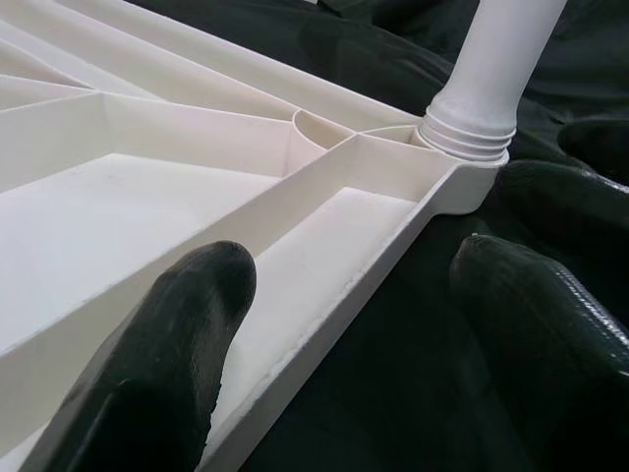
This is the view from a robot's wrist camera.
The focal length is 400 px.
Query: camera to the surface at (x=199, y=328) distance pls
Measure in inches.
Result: 2.6 in
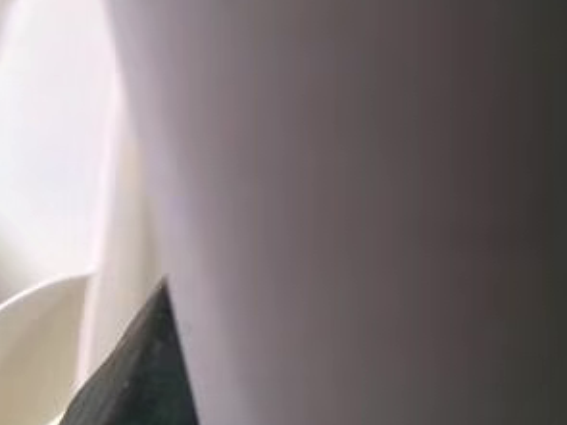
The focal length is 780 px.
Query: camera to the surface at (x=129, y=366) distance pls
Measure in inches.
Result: 2.8 in
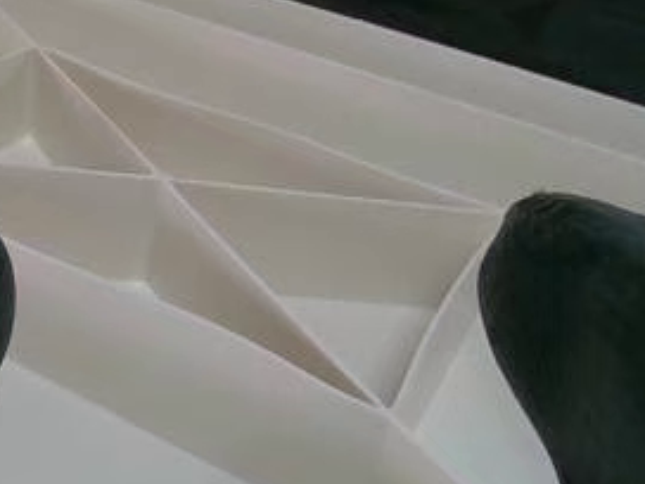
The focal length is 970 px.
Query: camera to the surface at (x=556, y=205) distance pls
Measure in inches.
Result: 3.7 in
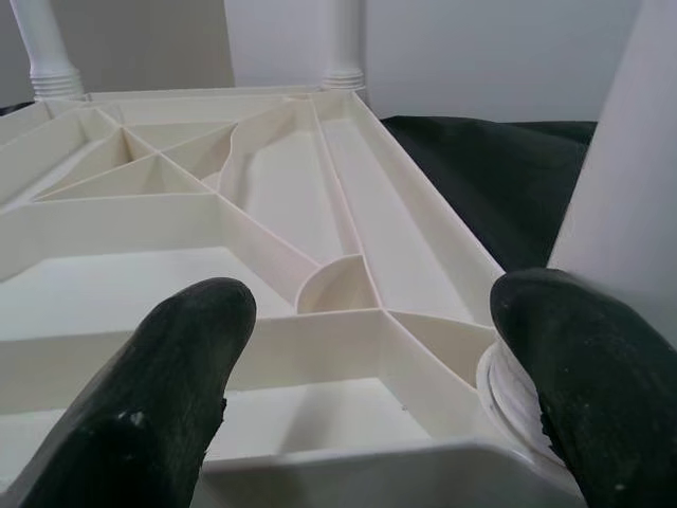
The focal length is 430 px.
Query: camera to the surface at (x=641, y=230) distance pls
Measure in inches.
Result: 2.9 in
